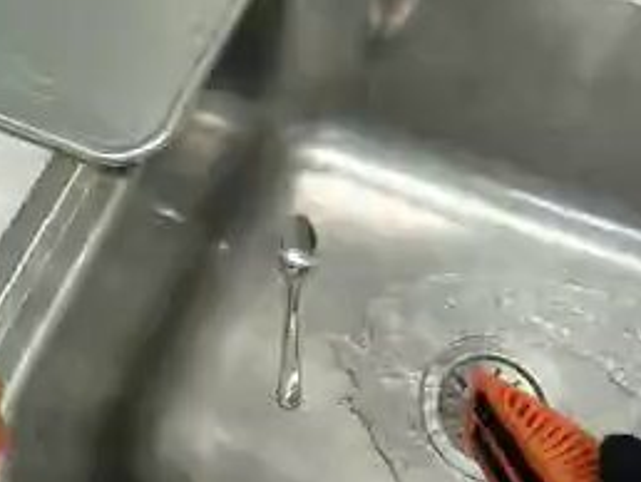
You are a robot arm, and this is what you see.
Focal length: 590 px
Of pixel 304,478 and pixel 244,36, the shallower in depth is pixel 244,36.
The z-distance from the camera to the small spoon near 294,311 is 18.5 in.
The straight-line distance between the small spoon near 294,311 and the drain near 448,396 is 5.3 in.
